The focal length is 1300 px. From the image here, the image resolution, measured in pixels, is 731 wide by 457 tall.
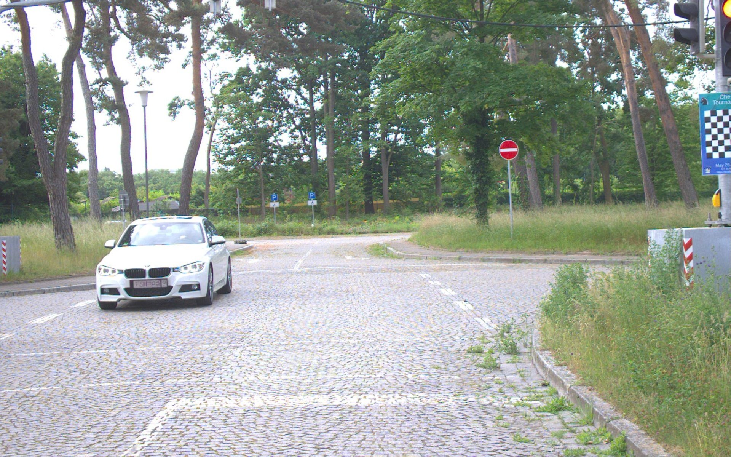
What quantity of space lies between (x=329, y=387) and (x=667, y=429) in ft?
12.8

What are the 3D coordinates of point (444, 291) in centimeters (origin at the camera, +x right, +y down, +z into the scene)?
(145, 119, 2317)

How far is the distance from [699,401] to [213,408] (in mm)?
3708

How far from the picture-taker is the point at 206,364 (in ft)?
42.6

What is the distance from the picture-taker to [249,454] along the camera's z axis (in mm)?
8083

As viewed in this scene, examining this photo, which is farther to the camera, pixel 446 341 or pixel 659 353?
pixel 446 341

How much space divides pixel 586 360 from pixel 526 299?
9872 mm

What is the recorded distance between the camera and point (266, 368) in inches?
493

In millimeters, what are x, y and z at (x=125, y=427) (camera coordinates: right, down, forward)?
(-1707, 1450, 9366)

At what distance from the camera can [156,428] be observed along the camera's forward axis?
9178mm

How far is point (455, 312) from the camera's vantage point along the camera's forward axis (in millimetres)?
18684

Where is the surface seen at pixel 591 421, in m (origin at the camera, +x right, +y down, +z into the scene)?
(1.61, 1.38, 9.15)

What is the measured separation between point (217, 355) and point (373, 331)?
273 cm

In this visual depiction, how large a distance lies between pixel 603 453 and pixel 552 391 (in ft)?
8.66

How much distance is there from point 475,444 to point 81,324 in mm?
11053

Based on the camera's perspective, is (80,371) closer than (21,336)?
Yes

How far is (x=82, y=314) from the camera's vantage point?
66.1 ft

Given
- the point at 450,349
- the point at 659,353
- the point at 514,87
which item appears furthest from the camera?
the point at 514,87

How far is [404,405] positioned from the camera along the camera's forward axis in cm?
1016

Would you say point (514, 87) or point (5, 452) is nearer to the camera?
point (5, 452)

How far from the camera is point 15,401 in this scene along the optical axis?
11192mm

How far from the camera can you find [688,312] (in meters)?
9.88

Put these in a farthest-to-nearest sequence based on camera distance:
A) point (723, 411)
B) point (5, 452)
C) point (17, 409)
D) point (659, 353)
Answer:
point (17, 409) > point (659, 353) > point (5, 452) > point (723, 411)
